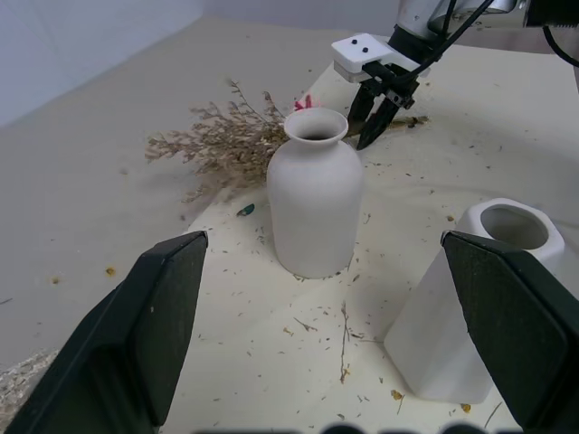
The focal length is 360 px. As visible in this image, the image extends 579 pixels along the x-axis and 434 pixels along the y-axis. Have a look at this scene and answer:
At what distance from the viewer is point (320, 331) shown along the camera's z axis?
0.278 metres

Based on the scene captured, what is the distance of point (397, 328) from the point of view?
240 millimetres

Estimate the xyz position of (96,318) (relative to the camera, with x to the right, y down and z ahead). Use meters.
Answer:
(-0.035, 0.018, 0.064)

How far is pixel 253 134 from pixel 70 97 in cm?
38.9

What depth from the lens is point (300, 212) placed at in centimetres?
26.1

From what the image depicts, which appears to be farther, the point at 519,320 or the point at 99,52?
the point at 99,52

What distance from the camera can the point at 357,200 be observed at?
0.269m

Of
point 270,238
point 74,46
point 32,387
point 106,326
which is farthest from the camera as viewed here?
point 74,46

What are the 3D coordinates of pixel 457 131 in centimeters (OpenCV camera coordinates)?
(22.5, -12.0, 47.5)

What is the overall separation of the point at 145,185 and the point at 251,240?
15.3 centimetres

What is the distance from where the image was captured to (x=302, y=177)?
246mm

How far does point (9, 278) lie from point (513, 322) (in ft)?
1.270

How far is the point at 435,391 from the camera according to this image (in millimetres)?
230

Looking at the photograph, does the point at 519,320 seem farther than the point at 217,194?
No

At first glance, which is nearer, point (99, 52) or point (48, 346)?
point (48, 346)

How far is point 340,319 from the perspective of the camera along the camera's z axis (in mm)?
285

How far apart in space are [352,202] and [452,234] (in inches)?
6.40

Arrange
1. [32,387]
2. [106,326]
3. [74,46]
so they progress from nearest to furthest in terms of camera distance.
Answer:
[106,326] → [32,387] → [74,46]

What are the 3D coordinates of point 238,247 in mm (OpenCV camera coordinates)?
(-49, 25, 340)

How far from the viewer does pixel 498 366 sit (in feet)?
0.256

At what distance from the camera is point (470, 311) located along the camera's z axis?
0.090m

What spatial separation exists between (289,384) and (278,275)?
0.095 meters

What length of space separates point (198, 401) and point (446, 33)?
39.5cm
